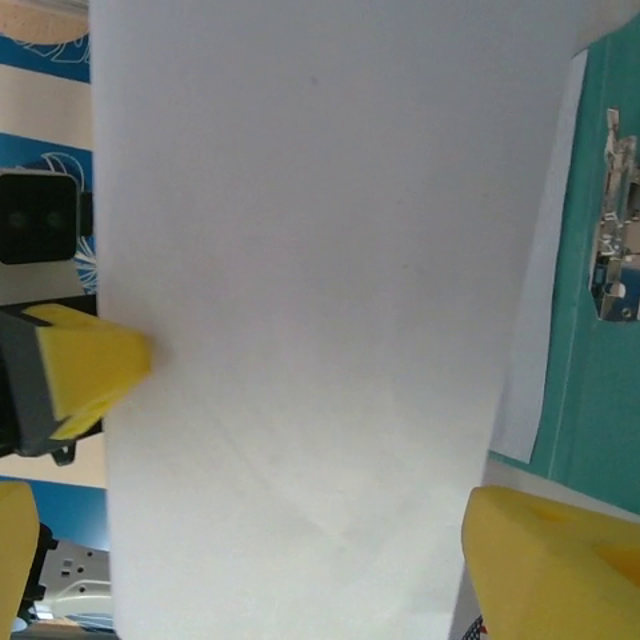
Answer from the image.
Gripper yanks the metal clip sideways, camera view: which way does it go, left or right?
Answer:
left
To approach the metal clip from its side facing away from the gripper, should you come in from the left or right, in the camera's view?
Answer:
right
